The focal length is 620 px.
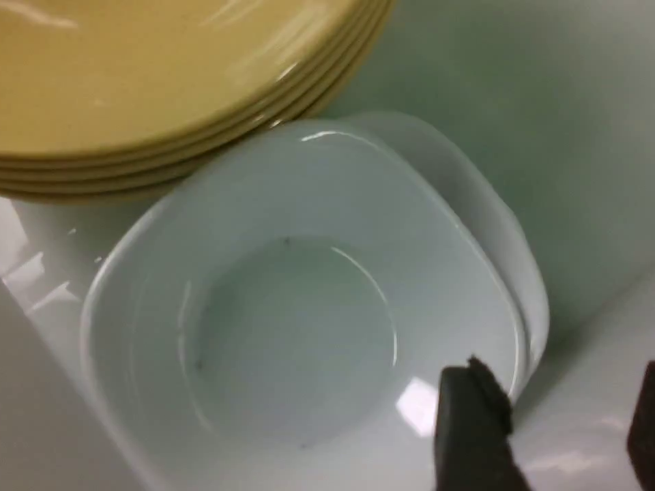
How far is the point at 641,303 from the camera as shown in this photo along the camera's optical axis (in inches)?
10.02

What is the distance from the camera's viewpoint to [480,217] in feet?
0.78

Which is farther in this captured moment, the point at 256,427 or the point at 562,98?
the point at 562,98

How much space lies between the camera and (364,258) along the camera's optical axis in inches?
8.90

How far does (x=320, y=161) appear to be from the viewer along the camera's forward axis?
21.3 cm

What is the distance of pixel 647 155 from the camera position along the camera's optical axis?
0.29 meters

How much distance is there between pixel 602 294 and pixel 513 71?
0.382ft

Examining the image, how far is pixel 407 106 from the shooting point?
0.31 metres

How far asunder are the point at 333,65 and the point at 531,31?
0.16 metres

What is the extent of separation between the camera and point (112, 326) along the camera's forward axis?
199mm

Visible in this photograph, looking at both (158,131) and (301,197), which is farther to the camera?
(301,197)

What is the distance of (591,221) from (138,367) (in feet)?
0.68

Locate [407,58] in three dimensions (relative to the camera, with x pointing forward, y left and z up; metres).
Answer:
(0.314, -0.040, 0.094)

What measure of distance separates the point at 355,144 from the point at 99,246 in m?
0.15

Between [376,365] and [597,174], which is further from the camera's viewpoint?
[597,174]

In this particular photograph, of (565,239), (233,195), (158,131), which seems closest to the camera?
(158,131)

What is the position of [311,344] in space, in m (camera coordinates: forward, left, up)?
(0.231, 0.006, -0.037)

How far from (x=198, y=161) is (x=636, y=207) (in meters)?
0.20

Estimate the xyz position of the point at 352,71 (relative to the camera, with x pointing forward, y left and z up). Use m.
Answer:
(0.210, -0.008, 0.058)

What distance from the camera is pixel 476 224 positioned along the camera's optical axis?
0.23 meters

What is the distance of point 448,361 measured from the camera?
0.706ft

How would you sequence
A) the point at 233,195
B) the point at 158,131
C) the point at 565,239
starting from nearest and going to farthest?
1. the point at 158,131
2. the point at 233,195
3. the point at 565,239

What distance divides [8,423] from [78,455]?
32 millimetres
